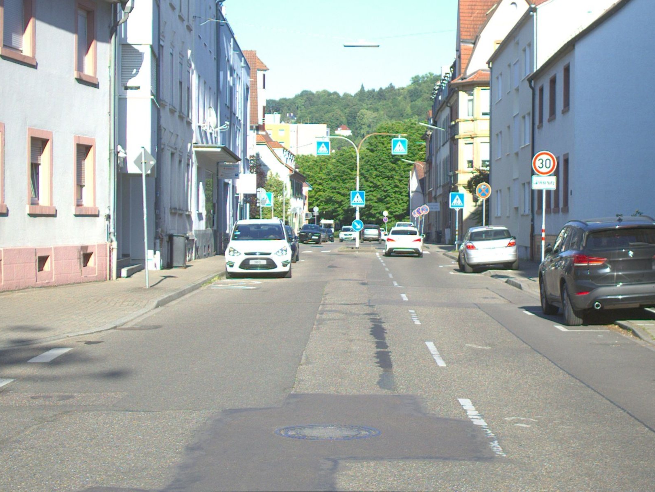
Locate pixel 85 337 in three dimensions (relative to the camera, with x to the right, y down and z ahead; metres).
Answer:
(-3.23, 1.21, 18.70)

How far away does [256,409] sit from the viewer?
1153 centimetres

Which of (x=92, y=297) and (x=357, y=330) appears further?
(x=92, y=297)

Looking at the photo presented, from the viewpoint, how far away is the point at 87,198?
31.1 meters

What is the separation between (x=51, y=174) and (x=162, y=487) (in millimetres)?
22077

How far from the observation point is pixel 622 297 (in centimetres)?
2079

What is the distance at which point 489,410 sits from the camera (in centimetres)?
1171

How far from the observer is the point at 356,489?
817 centimetres

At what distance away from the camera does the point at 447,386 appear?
13.6m

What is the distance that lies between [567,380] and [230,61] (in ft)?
156

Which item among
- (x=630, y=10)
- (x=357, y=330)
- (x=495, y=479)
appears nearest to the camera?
(x=495, y=479)

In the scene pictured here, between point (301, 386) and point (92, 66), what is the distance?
19.8m

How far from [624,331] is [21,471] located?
13.8 m

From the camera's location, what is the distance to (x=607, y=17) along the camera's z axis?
53196mm

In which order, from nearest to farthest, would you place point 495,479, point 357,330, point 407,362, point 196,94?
point 495,479 < point 407,362 < point 357,330 < point 196,94

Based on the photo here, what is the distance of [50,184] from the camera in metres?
29.5

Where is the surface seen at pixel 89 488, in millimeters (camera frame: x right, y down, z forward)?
(-1379, 1397, 8122)

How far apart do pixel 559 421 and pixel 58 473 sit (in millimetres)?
4479

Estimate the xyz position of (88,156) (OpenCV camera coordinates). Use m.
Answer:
(-5.30, -1.96, 31.10)

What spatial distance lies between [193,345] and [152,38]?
19.5 metres

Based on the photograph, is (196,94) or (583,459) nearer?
(583,459)

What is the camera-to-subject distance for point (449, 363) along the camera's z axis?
15.7 metres

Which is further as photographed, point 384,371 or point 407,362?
point 407,362
